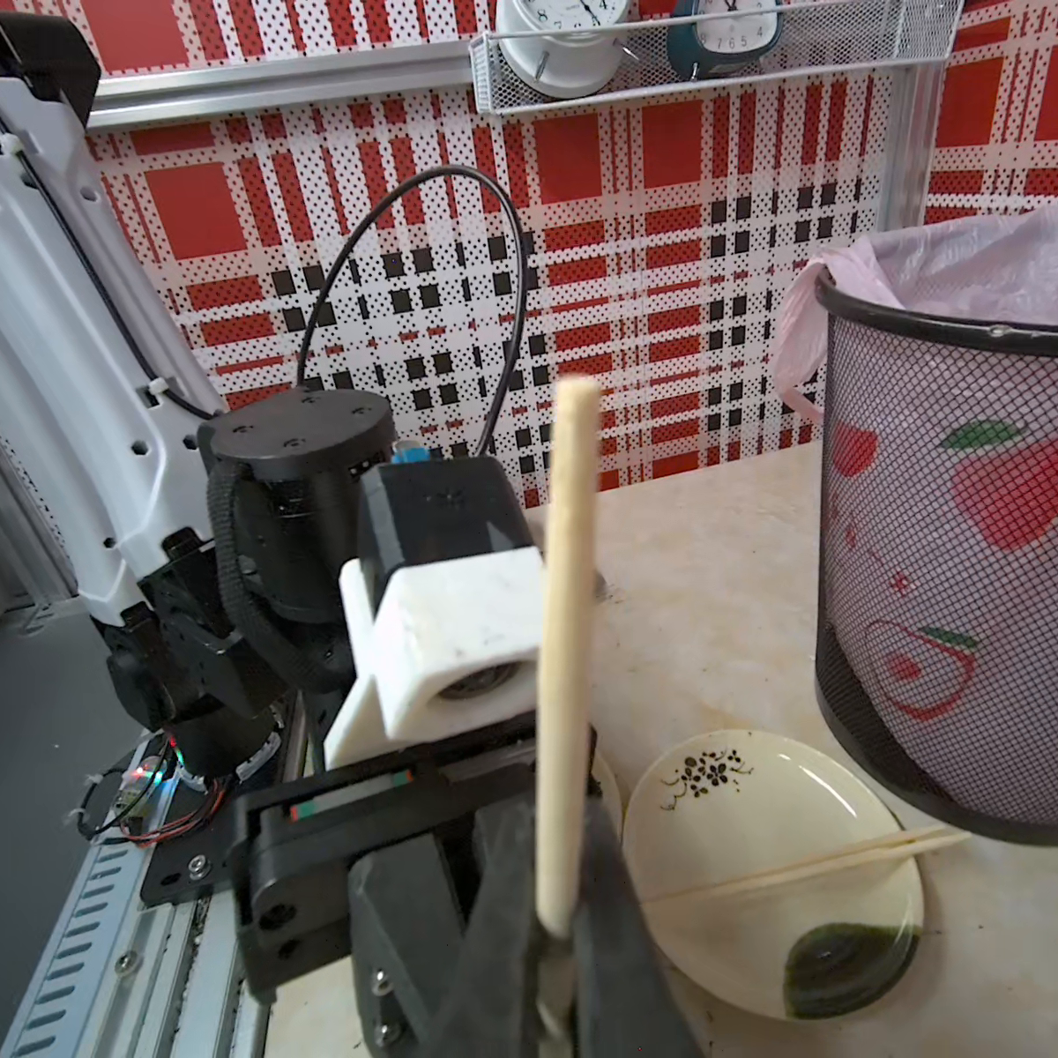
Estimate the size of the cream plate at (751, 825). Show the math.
Actual size ≈ 15.0 cm
Edge pixels: (713, 996), (832, 758)
Size in the image = √((832 - 713)² + (996 - 758)²) = 266 px
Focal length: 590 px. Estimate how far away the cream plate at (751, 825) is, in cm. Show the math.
Distance = focal length · actual size / size in the image = 590 · 15.0 / 266 = 33.3 cm
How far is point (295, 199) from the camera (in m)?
0.57
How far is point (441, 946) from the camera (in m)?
0.13
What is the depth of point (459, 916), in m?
0.14
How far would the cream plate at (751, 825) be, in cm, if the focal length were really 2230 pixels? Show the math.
Distance = focal length · actual size / size in the image = 2230 · 15.0 / 266 = 125.8 cm
